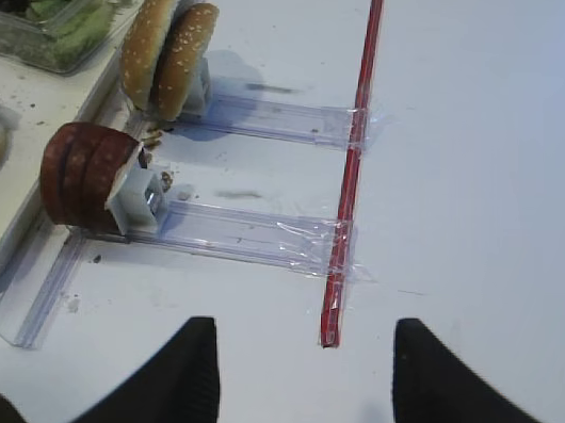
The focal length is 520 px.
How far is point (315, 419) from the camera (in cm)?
27.5
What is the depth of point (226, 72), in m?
0.43
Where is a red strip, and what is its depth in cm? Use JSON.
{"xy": [331, 312], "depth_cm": 31.0}
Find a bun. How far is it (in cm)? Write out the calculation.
Location: (179, 65)
Opposite edges: (159, 115), (206, 3)
Size in pixels = sqrt((206 - 159)^2 + (115 - 3)^2) = 121 px
Actual size: about 7.9 cm
Depth = focal length * actual size / size in pixels = 520 * 7.9 / 121 = 34.0 cm
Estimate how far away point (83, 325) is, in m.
0.30
